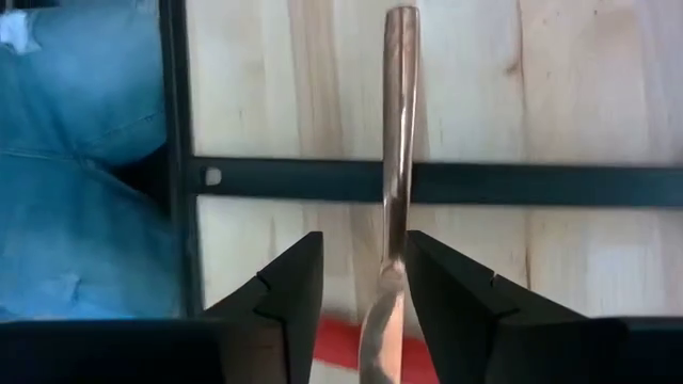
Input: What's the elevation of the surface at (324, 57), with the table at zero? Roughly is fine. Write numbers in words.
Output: zero centimetres
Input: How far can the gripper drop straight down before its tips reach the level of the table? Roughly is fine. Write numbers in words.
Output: seven centimetres
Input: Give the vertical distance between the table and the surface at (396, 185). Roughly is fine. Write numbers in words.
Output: two centimetres
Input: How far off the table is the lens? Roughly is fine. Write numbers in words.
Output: eighteen centimetres
